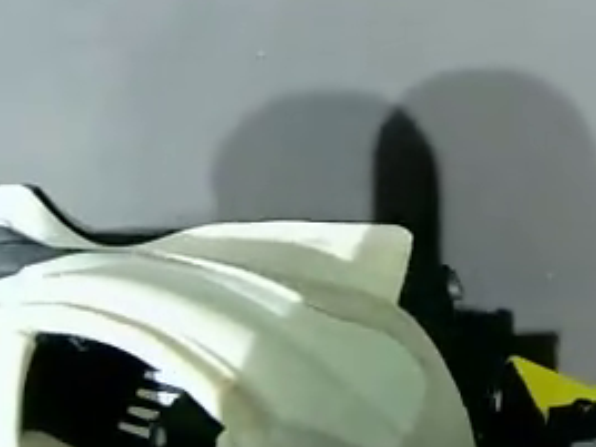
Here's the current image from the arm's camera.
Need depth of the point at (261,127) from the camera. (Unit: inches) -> About 6.0 inches from the camera.
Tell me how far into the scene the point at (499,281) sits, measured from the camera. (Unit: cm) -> 13.6 centimeters, roughly.
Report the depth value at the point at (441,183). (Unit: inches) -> 5.5 inches from the camera.
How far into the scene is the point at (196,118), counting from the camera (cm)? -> Around 15.7 centimeters.
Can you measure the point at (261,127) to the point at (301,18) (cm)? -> Somewhere around 3.8 centimeters.
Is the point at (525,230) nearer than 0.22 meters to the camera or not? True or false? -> true
